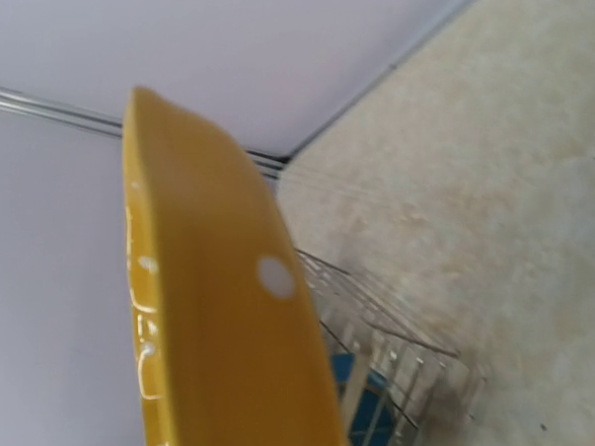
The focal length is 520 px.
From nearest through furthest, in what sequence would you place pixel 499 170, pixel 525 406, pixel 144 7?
pixel 525 406
pixel 499 170
pixel 144 7

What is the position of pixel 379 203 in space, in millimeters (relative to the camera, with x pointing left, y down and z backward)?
(-97, -23, -605)

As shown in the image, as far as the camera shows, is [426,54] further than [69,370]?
No

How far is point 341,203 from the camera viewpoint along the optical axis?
706 mm

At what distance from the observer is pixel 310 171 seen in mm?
845

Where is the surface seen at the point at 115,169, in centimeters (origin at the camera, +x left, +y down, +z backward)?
(33.9, -9.9, -92.7)

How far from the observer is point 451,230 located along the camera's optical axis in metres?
0.467

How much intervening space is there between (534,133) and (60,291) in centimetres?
76.0

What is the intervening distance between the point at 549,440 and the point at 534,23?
1.096 feet

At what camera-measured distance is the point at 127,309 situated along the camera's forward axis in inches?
34.07

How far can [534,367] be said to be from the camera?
1.115ft

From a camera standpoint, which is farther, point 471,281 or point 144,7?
point 144,7

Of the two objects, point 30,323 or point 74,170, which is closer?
point 30,323

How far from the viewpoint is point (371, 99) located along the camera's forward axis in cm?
68.5

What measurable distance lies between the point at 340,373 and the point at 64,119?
75.5 cm

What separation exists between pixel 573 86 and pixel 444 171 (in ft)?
0.529

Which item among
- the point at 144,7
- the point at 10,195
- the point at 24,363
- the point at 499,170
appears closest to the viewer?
the point at 499,170

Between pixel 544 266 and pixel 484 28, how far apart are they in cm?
25.4

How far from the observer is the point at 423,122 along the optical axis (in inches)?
21.73

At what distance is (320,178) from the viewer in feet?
2.608

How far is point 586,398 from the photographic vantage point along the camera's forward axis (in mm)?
294

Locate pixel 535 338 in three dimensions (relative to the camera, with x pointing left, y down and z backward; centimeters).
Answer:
(-17.0, 8.2, -34.6)

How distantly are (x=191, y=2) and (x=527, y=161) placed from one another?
1.452 feet
